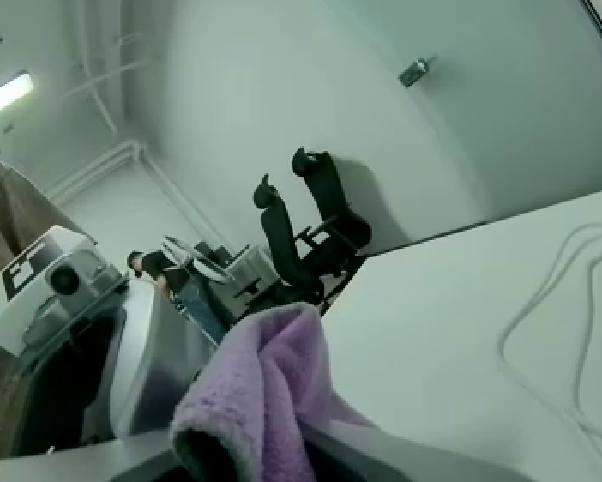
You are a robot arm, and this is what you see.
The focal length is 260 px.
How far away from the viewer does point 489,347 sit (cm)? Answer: That's 14.9 centimetres.
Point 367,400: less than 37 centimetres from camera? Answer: yep
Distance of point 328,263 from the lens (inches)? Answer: 75.1 inches, roughly.
